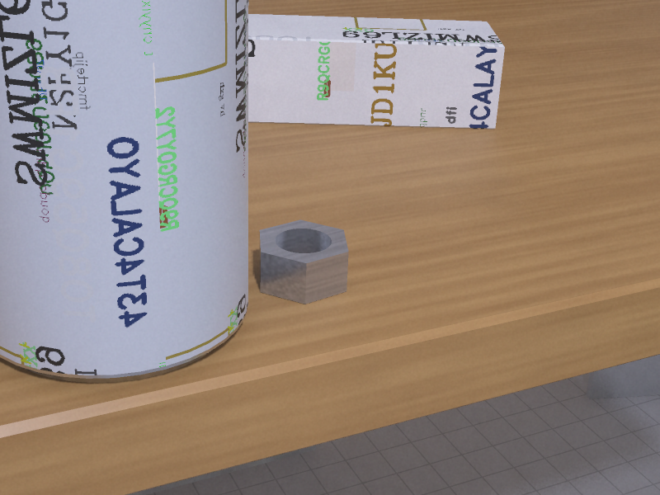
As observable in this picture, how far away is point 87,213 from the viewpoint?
0.732ft

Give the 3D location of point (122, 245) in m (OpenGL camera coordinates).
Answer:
(-0.048, 0.000, -0.228)

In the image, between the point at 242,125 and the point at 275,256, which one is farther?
the point at 275,256

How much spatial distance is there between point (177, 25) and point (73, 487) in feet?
0.381

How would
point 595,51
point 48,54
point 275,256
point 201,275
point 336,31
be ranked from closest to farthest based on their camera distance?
point 48,54, point 201,275, point 275,256, point 336,31, point 595,51

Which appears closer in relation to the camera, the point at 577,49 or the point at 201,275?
the point at 201,275

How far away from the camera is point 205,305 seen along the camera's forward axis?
24.8 centimetres

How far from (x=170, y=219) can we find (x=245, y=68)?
1.65 inches

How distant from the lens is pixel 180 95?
220 mm

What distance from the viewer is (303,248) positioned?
12.00 inches

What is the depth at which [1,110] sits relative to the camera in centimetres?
21.5

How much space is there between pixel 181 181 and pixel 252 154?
167mm

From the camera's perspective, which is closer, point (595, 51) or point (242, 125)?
point (242, 125)

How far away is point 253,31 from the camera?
419 millimetres

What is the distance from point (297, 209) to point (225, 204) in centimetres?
10.5

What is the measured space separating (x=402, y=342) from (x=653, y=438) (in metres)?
1.445

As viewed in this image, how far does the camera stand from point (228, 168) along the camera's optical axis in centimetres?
24.1

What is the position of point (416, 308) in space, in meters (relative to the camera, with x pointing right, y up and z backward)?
(0.025, -0.018, -0.288)

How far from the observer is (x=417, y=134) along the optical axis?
1.384 ft

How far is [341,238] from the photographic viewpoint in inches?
11.67

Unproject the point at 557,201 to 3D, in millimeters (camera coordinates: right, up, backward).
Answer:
(83, 17, -363)

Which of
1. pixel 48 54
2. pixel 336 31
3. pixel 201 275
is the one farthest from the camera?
pixel 336 31

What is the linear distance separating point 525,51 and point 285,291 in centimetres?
31.5
